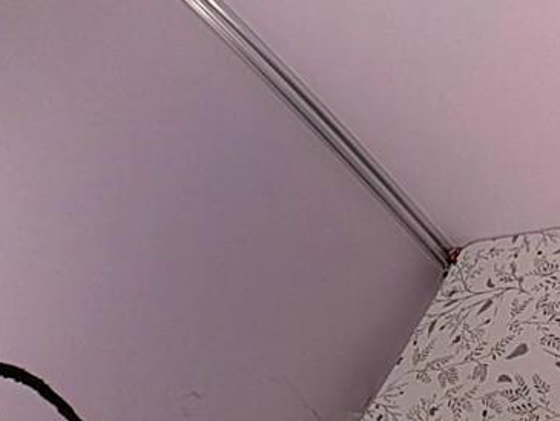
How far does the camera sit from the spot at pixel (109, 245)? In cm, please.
66.8
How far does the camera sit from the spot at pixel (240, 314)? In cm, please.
72.7
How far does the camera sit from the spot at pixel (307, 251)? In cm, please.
79.0
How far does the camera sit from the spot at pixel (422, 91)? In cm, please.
66.2
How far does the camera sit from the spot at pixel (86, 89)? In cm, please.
68.8
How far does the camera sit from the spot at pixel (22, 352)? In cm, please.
59.5
